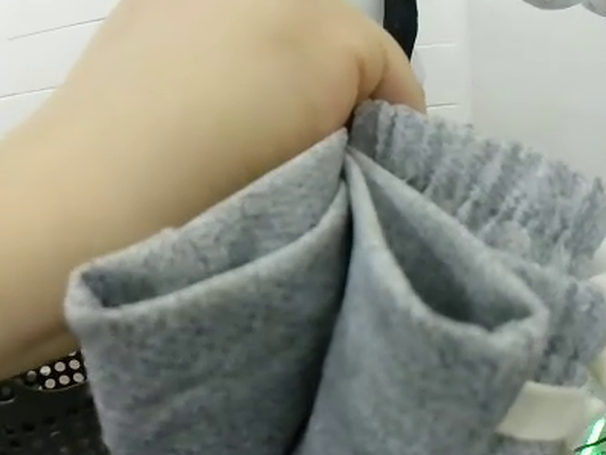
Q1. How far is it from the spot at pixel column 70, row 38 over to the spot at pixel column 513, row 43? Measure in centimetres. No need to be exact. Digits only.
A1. 138

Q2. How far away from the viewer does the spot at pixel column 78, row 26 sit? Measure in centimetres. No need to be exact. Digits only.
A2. 155

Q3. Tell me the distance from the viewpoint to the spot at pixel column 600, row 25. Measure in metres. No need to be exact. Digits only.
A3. 1.55

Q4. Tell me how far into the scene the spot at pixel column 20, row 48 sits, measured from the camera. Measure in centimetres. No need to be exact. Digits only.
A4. 155

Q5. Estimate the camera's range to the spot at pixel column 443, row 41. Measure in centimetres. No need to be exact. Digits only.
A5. 157

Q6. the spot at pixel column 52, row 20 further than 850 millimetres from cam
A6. yes

